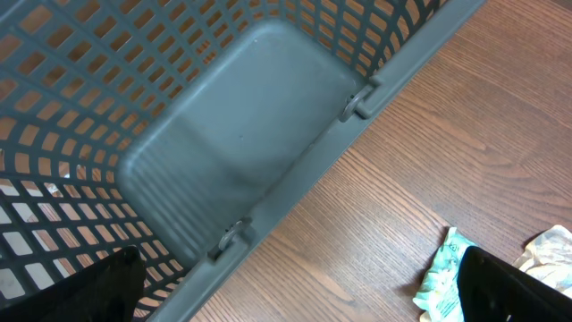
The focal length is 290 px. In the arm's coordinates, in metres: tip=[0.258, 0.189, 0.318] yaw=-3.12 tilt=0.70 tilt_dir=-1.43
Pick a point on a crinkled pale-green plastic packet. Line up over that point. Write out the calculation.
Crinkled pale-green plastic packet: at (435, 299)
Spot straight below the gripper: (309, 240)
Gap right in the image ≈ 0.151 m
Gap up in the image ≈ -0.065 m
Image right, in the arm's axes = (cos(yaw), sin(yaw)) = (cos(-3.12), sin(-3.12)) = (-1.000, -0.022)
Image up, in the arm's axes = (-sin(yaw), cos(yaw)) = (0.022, -1.000)
Move = gap right × image right + gap up × image up = 0.151 × (-1.000, -0.022) + (-0.065) × (0.022, -1.000) = (-0.152, 0.062) m
Goal = tip + move = (0.258, 0.189) + (-0.152, 0.062) = (0.106, 0.251) m
Length of the move = √((-0.152)² + 0.062²) = 0.164 m
Lined up before the move (within 0.02 m)? 0.164 ≥ 0.02, so no
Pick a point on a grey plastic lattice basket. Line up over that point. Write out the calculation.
Grey plastic lattice basket: at (188, 105)
Spot straight below the gripper: (309, 240)
Gap right in the image ≈ -0.186 m
Gap up in the image ≈ 0.200 m
Image right, in the arm's axes = (cos(yaw), sin(yaw)) = (cos(-3.12), sin(-3.12)) = (-1.000, -0.022)
Image up, in the arm's axes = (-sin(yaw), cos(yaw)) = (0.022, -1.000)
Move = gap right × image right + gap up × image up = -0.186 × (-1.000, -0.022) + 0.200 × (0.022, -1.000) = (0.190, -0.196) m
Goal = tip + move = (0.258, 0.189) + (0.190, -0.196) = (0.448, -0.007) m
Length of the move = √(0.190² + (-0.196)²) = 0.273 m
Lined up before the move (within 0.02 m)? 0.273 ≥ 0.02, so no
